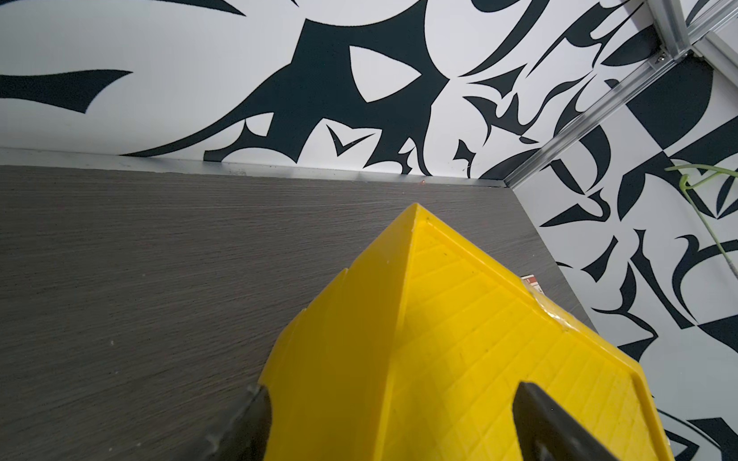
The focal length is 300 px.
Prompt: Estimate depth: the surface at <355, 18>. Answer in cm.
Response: Around 31.3 centimetres.

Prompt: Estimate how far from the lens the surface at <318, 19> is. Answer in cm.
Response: Around 29.8 centimetres.

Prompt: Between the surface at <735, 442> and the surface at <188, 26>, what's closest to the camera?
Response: The surface at <188, 26>.

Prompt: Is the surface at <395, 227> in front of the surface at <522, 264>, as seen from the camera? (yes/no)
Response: Yes.

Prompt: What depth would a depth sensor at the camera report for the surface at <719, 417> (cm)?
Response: Around 58.2 centimetres.

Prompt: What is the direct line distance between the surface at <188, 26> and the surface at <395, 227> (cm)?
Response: Around 25.3 centimetres.

